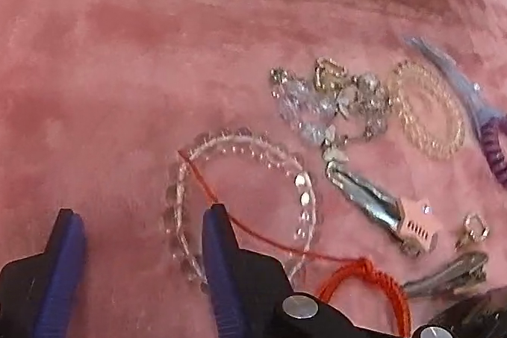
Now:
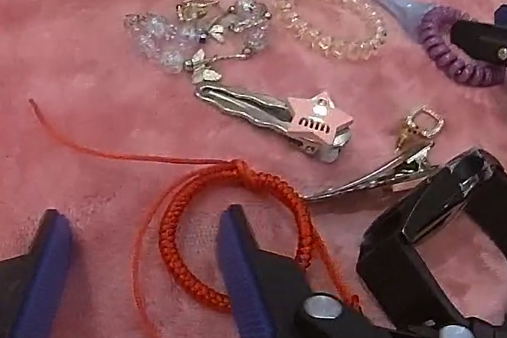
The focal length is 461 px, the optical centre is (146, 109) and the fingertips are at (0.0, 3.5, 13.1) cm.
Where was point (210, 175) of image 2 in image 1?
[347, 271]
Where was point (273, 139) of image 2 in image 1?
[380, 231]
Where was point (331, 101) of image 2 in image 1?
[430, 207]
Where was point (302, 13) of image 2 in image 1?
[409, 100]
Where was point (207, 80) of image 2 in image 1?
[337, 161]
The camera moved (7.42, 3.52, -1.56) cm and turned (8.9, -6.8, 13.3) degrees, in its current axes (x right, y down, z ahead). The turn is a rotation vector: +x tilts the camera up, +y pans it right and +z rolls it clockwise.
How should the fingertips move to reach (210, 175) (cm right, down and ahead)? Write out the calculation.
Same point in image 1: (347, 271)
Lens distortion: too large to triangulate
Depth ≈ 13.2 cm
Right of the camera = (x - centre x) * depth / focal length = (210 - 146) * 13.2 / 461 = 1.8 cm
Down from the camera = (y - centre y) * depth / focal length = (175 - 109) * 13.2 / 461 = 1.9 cm
From the fingertips = (right, down, depth) - fingertips = (1.8, 1.9, 13.2) - (0.0, 3.5, 13.1) = (1.8, -1.6, 0.1) cm
Between the fingers? maybe
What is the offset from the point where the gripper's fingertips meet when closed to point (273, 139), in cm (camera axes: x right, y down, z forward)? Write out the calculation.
Same point in image 1: (380, 231)
Lens distortion: too large to triangulate
Depth ≈ 14.8 cm
Right of the camera = (x - centre x) * depth / focal length = (273 - 146) * 14.8 / 461 = 4.1 cm
Down from the camera = (y - centre y) * depth / focal length = (139 - 109) * 14.8 / 461 = 1.0 cm
From the fingertips = (right, down, depth) - fingertips = (4.1, 1.0, 14.8) - (0.0, 3.5, 13.1) = (4.1, -2.5, 1.7) cm
Between the fingers? no
